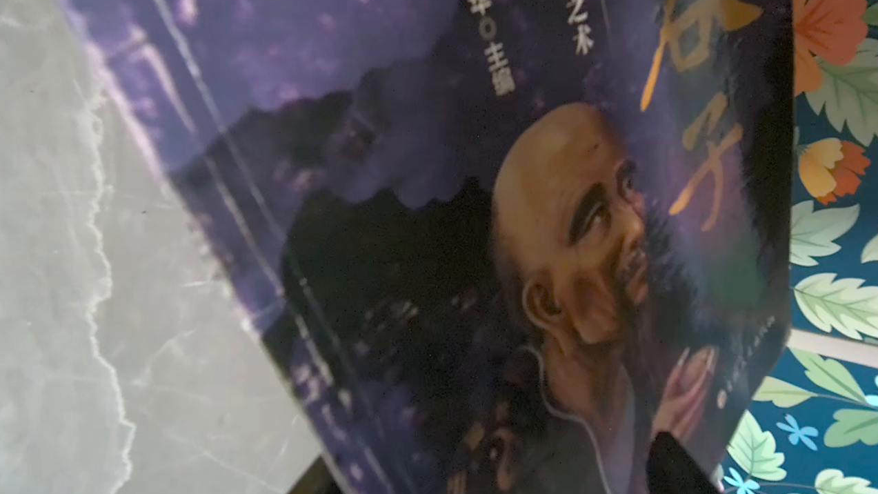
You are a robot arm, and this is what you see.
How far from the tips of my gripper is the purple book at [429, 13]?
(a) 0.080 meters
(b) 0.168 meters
(a)
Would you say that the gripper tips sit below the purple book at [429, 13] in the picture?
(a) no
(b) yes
(b)
